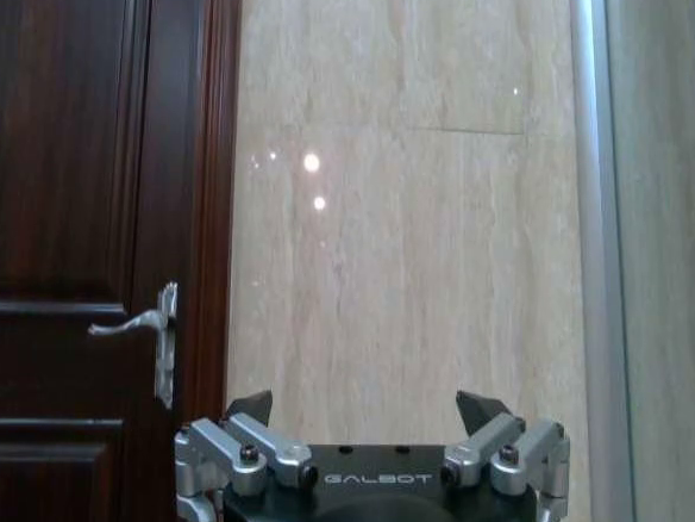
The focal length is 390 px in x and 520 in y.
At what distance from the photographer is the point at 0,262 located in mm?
630

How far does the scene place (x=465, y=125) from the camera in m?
0.58

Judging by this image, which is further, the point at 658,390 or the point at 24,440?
the point at 24,440

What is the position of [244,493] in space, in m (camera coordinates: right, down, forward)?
(-0.034, 0.057, 0.124)

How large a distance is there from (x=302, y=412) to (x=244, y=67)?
38.5cm

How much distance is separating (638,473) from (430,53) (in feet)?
1.69

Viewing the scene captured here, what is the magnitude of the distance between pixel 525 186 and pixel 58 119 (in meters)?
0.77

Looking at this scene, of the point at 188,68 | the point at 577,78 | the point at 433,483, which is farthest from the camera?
the point at 188,68

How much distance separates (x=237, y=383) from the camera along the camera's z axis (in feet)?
1.73

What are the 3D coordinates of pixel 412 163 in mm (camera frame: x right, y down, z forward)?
(95, -106, 568)

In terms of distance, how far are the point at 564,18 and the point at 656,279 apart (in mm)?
319

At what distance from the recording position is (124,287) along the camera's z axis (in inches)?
24.90

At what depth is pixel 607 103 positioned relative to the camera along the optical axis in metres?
0.55

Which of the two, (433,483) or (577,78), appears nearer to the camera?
(433,483)

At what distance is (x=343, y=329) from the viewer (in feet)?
1.77

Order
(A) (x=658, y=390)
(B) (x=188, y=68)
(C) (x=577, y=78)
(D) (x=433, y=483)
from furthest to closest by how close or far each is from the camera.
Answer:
(B) (x=188, y=68)
(C) (x=577, y=78)
(A) (x=658, y=390)
(D) (x=433, y=483)

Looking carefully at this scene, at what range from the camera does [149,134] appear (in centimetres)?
66.1

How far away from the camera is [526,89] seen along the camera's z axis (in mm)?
585

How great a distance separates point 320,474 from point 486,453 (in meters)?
0.06

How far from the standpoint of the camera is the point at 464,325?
1.787ft

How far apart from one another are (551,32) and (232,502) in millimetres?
670

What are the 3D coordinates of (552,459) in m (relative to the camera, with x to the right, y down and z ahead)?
(0.081, 0.059, 0.150)

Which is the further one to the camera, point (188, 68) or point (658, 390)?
point (188, 68)
